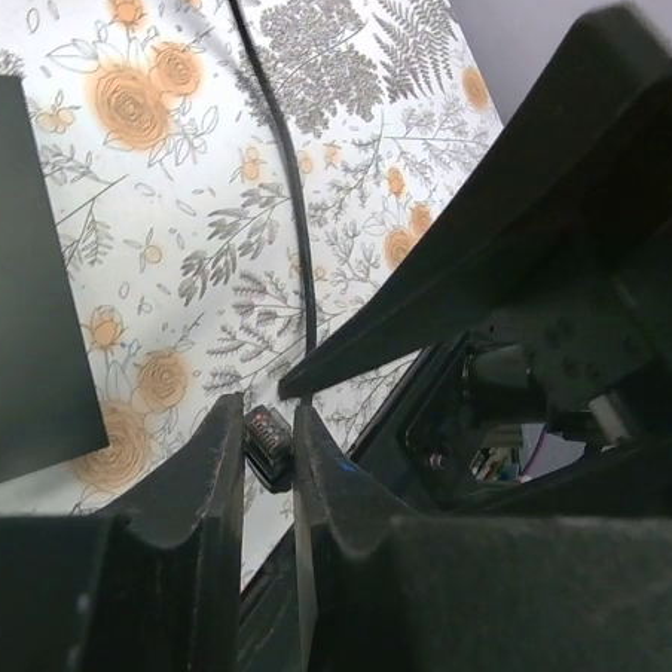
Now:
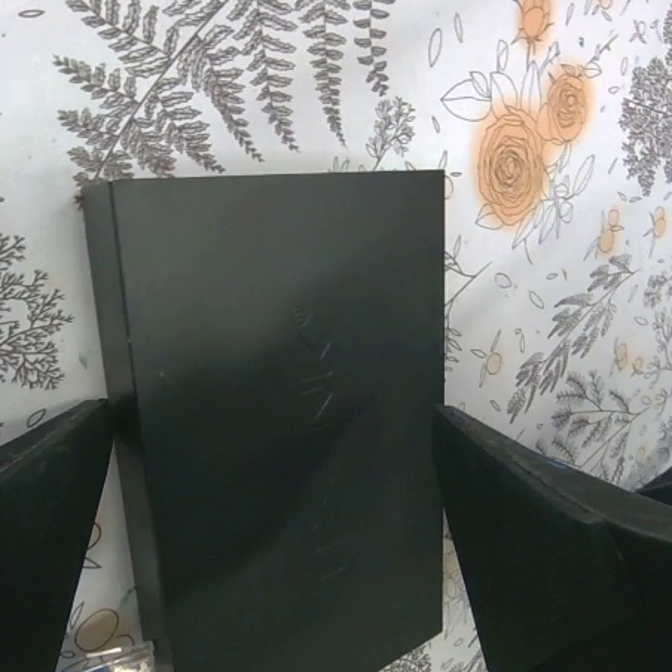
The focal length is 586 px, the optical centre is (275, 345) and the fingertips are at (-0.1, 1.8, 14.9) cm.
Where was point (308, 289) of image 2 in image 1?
out of view
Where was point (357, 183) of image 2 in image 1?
out of view
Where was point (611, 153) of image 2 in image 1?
[235, 107]
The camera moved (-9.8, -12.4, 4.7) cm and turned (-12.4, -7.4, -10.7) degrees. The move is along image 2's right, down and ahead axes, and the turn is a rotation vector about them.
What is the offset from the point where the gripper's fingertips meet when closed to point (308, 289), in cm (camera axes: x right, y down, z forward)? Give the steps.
In image 1: out of view, so can't triangulate
Estimated depth ≈ 15.0 cm
Right of the camera = (x − centre x) × depth / focal length = (308 − 275) × 15.0 / 586 = 0.8 cm
Down from the camera = (y − centre y) × depth / focal length = (289 − 345) × 15.0 / 586 = -1.4 cm
Offset = (right, down, depth) − fingertips = (0.8, -1.4, 15.0) − (-0.1, 1.8, 14.9) = (0.9, -3.2, 0.1) cm
Would closing now pinch that exact spot? no
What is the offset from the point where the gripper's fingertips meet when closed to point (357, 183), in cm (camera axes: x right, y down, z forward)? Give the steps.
In image 1: out of view, so can't triangulate
Estimated depth ≈ 15.3 cm
Right of the camera = (x − centre x) × depth / focal length = (357 − 275) × 15.3 / 586 = 2.1 cm
Down from the camera = (y − centre y) × depth / focal length = (183 − 345) × 15.3 / 586 = -4.2 cm
Offset = (right, down, depth) − fingertips = (2.1, -4.2, 15.3) − (-0.1, 1.8, 14.9) = (2.2, -6.0, 0.4) cm
Would closing now pinch that exact spot? no
